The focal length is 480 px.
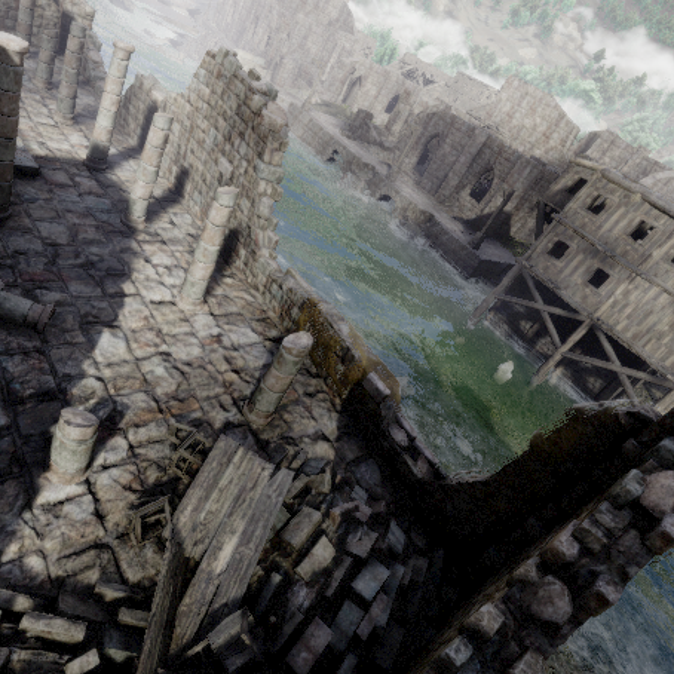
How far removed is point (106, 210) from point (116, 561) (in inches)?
402

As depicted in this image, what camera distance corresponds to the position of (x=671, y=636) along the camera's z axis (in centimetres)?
1588

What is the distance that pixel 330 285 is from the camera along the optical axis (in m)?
24.5

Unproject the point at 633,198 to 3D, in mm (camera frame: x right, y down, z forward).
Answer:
(13859, -6625, 22936)

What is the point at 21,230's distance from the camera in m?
10.9

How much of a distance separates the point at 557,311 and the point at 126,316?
21927 millimetres

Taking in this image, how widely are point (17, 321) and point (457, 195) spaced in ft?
127

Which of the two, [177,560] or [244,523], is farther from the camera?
[244,523]

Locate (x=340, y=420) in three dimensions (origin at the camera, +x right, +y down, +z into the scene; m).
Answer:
(0.05, 1.94, 11.38)

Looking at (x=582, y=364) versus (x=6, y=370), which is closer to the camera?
(x=6, y=370)

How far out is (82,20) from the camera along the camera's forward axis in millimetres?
21956

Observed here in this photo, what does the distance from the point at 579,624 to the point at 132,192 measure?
13171 mm

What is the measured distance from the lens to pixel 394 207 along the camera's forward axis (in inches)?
1580

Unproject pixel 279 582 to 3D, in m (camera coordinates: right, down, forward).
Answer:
(-0.88, 3.64, 7.23)

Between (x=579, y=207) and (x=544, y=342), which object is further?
(x=544, y=342)

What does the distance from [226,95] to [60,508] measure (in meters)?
12.2

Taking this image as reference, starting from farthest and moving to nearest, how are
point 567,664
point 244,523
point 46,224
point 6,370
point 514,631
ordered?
point 567,664, point 46,224, point 6,370, point 244,523, point 514,631

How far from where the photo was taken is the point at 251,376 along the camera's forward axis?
36.3 feet

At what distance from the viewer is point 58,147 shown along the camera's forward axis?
15.0m

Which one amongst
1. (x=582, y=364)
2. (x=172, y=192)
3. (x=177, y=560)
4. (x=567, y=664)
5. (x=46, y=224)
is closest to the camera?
(x=177, y=560)

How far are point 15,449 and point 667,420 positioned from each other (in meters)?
9.67

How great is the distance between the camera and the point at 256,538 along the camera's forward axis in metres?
7.34

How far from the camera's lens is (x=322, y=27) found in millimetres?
71833
